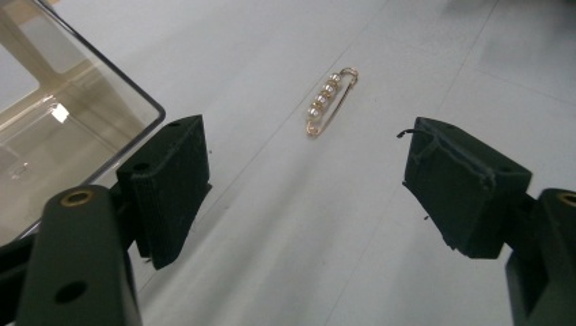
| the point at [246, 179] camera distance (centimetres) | 19.6 |
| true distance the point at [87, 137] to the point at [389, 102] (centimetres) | 23.0 |
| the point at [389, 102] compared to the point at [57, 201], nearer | point at [57, 201] |
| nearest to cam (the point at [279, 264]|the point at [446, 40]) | point at [279, 264] |
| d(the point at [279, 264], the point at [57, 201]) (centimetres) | 11.9 |
